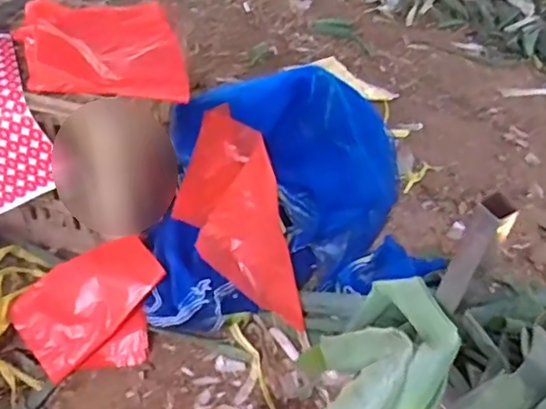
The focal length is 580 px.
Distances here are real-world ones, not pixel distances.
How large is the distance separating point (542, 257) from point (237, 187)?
2.121 ft

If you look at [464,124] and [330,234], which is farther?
[464,124]

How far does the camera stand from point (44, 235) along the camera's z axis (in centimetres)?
99.9

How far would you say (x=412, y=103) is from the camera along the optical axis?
4.744 ft

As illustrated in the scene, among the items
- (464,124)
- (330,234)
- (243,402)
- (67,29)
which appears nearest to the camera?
(243,402)

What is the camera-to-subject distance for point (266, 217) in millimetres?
901

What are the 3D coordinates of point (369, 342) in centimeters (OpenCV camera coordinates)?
(9.8, 13.9, 58.4)

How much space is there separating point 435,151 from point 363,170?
0.325m

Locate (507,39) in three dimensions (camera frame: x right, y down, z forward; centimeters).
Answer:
(69.4, -48.9, 170.8)

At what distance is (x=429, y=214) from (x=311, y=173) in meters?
0.260

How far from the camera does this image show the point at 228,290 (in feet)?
2.854

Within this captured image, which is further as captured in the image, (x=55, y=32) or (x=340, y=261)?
(x=340, y=261)

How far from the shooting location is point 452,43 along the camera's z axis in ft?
5.598

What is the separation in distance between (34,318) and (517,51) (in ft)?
4.680

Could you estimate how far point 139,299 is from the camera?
0.872 meters

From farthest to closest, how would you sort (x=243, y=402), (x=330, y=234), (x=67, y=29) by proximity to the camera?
(x=330, y=234)
(x=67, y=29)
(x=243, y=402)

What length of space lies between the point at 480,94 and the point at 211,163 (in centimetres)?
92.8

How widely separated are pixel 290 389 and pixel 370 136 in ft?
1.683

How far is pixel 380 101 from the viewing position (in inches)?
56.99

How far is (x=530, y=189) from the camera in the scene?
125.7cm

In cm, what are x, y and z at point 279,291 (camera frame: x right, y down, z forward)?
(1.0, 13.2, 88.2)

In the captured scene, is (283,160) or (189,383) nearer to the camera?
(189,383)

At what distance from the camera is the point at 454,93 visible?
165.9 centimetres
